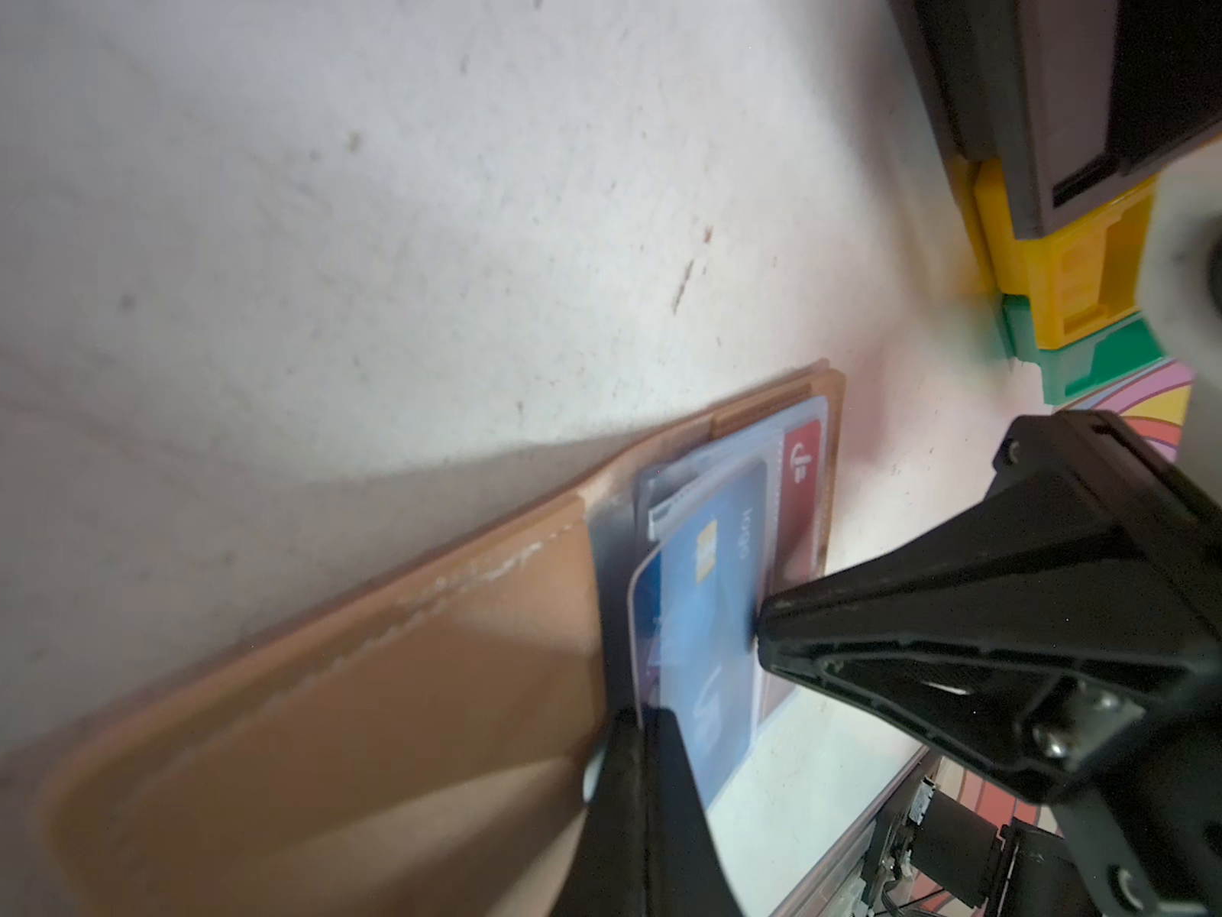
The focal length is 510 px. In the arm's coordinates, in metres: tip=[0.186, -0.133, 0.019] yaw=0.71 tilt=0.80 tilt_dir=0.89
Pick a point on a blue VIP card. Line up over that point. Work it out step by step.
Blue VIP card: pixel (693, 587)
Where the gripper would land: (580, 700)
Error right in the image ≈ 0.019 m
Error up in the image ≈ 0.022 m
Image right, in the arm's axes = (cos(yaw), sin(yaw)) = (cos(0.71), sin(0.71)) = (0.758, 0.652)
Image up, in the arm's axes = (-sin(yaw), cos(yaw)) = (-0.652, 0.758)
Move = error right * image right + error up * image up = 0.019 * (0.758, 0.652) + 0.022 * (-0.652, 0.758) = (0.000, 0.029) m
Goal = tip + move = (0.186, -0.133) + (0.000, 0.029) = (0.186, -0.104) m
Distance to move = sqrt(0.000^2 + 0.029^2) = 0.029 m
Already lined up (within 0.02 m)? 0.029 >= 0.02, so no
